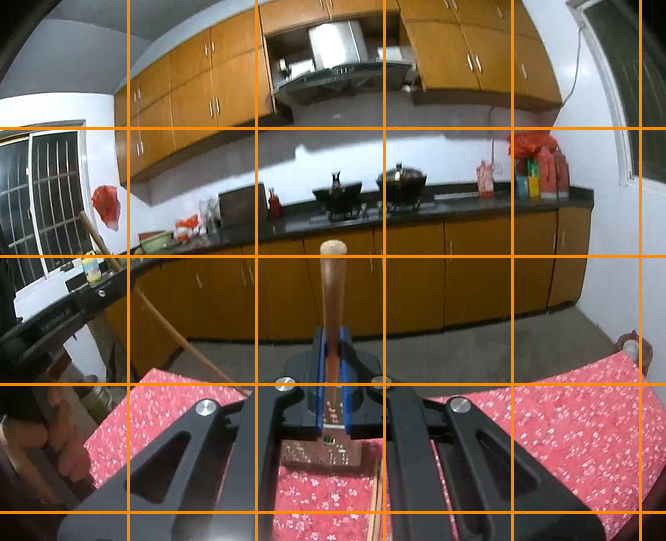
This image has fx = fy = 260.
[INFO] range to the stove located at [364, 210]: 143 centimeters
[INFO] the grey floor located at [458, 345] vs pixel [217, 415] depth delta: 128 centimeters
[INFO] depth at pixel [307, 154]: 174 centimeters
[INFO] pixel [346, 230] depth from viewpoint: 132 centimeters
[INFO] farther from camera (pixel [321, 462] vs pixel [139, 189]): pixel [139, 189]
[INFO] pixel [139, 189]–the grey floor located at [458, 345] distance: 298 centimeters
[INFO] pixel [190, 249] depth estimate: 151 centimeters
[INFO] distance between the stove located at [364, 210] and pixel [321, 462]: 132 centimeters
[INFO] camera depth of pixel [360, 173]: 173 centimeters
